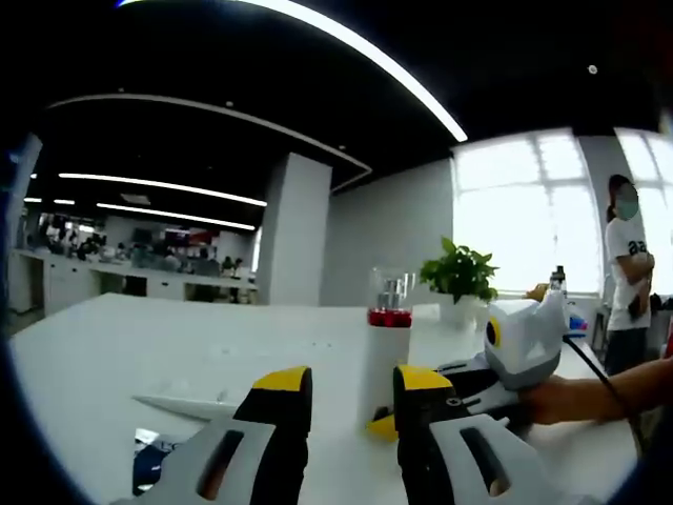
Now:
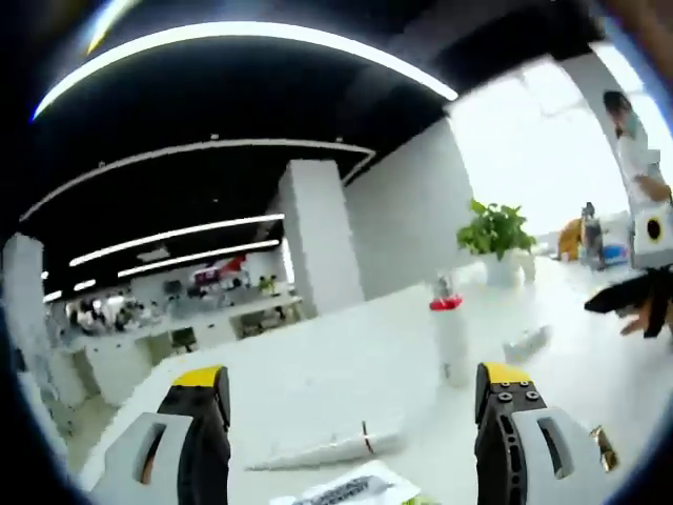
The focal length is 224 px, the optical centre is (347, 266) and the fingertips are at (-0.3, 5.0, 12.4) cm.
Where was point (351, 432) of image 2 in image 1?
[236, 400]
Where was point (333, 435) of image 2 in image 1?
[221, 395]
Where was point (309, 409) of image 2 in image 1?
[217, 371]
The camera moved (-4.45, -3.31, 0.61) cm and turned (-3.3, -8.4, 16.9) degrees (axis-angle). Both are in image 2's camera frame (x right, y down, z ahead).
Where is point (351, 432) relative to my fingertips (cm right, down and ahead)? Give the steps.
Same point in image 1: (236, 400)
Lens distortion: too large to triangulate
Estimated depth: about 19.0 cm
Right of the camera: about 0.5 cm
Down from the camera: about 17.8 cm
Offset = (right, down, depth) - fingertips = (0.5, 17.8, 19.0) - (-0.3, 5.0, 12.4) = (0.8, 12.8, 6.6) cm
If I closed now, would that point be between the fingertips? no
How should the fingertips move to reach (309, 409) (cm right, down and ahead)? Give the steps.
Same point in image 1: (217, 371)
Lens distortion: too large to triangulate
Estimated depth: about 28.2 cm
Right of the camera: about -5.6 cm
Down from the camera: about 21.5 cm
Offset = (right, down, depth) - fingertips = (-5.6, 21.5, 28.2) - (-0.3, 5.0, 12.4) = (-5.3, 16.5, 15.8) cm
If I closed now, would that point be between the fingertips? no
